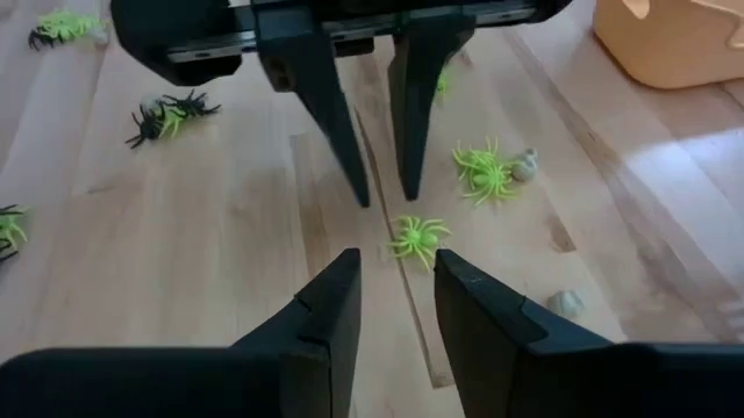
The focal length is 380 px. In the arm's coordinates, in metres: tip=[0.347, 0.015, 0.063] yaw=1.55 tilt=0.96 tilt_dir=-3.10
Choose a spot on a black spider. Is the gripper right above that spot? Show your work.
Black spider: pixel (37, 36)
Where the gripper would land: (407, 335)
Error right in the picture ≈ -0.279 m
Error up in the picture ≈ 0.230 m
Picture right, in the arm's axes = (cos(yaw), sin(yaw)) = (cos(1.55), sin(1.55)) = (0.021, 1.000)
Picture up, in the arm's axes = (-sin(yaw), cos(yaw)) = (-1.000, 0.021)
Move = error right × picture right + error up × picture up = -0.279 × (0.021, 1.000) + 0.230 × (-1.000, 0.021) = (-0.236, -0.274) m
Goal = tip + move = (0.347, 0.015) + (-0.236, -0.274) = (0.111, -0.259) m
Distance to move = √((-0.236)² + (-0.274)²) = 0.362 m
Lined up (within 0.02 m)? 0.362 ≥ 0.02, so no
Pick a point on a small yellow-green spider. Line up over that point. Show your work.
Small yellow-green spider: pixel (416, 239)
Where the gripper would land: (407, 335)
Error right in the picture ≈ 0.007 m
Error up in the picture ≈ 0.046 m
Picture right, in the arm's axes = (cos(yaw), sin(yaw)) = (cos(1.55), sin(1.55)) = (0.021, 1.000)
Picture up, in the arm's axes = (-sin(yaw), cos(yaw)) = (-1.000, 0.021)
Move = error right × picture right + error up × picture up = 0.007 × (0.021, 1.000) + 0.046 × (-1.000, 0.021) = (-0.046, 0.008) m
Goal = tip + move = (0.347, 0.015) + (-0.046, 0.008) = (0.301, 0.023) m
Distance to move = √((-0.046)² + 0.008²) = 0.047 m
Already lined up (within 0.02 m)? 0.047 ≥ 0.02, so no
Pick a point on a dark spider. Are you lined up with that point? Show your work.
Dark spider: pixel (151, 125)
Where the gripper would land: (407, 335)
Error right in the picture ≈ -0.155 m
Error up in the picture ≈ 0.130 m
Picture right, in the arm's axes = (cos(yaw), sin(yaw)) = (cos(1.55), sin(1.55)) = (0.021, 1.000)
Picture up, in the arm's axes = (-sin(yaw), cos(yaw)) = (-1.000, 0.021)
Move = error right × picture right + error up × picture up = -0.155 × (0.021, 1.000) + 0.130 × (-1.000, 0.021) = (-0.133, -0.152) m
Goal = tip + move = (0.347, 0.015) + (-0.133, -0.152) = (0.214, -0.137) m
Distance to move = √((-0.133)² + (-0.152)²) = 0.202 m
Lined up (within 0.02 m)? 0.202 ≥ 0.02, so no
